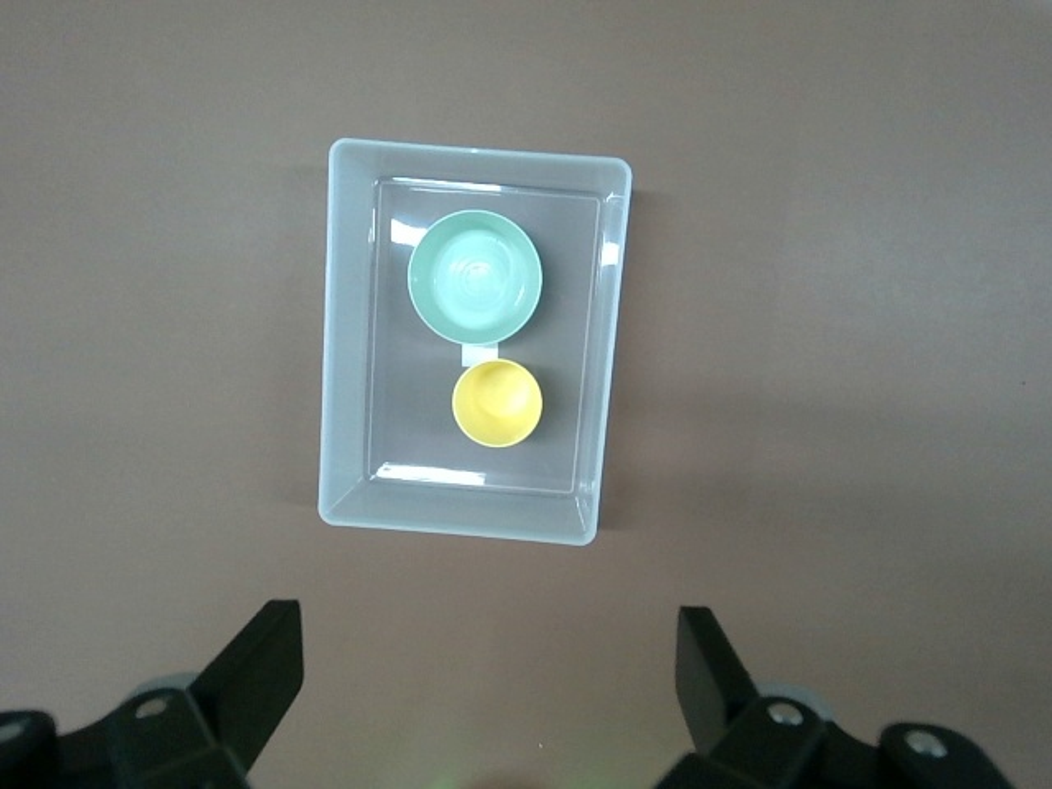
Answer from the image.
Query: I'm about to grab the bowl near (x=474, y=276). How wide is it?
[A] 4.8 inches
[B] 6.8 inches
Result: A
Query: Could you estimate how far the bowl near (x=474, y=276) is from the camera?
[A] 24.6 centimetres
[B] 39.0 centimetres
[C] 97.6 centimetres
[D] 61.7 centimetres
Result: D
